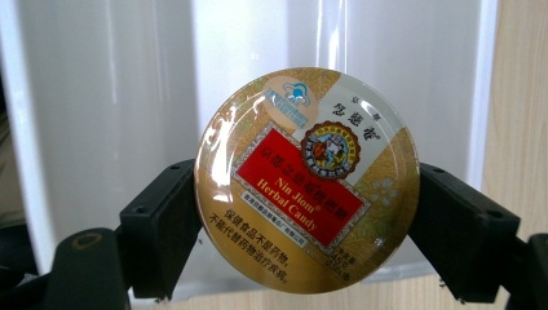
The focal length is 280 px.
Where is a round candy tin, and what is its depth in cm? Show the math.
Position in the image: (306, 168)
Opposite edges: (195, 180), (418, 180)
Apparent size = 418 - 195 = 223 px
Real size ≈ 6.6 cm
Distance = focal length * real size / apparent size = 280 * 6.6 / 223 = 8.3 cm
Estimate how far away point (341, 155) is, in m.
0.081
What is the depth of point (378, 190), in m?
0.082
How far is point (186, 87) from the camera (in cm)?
22.3
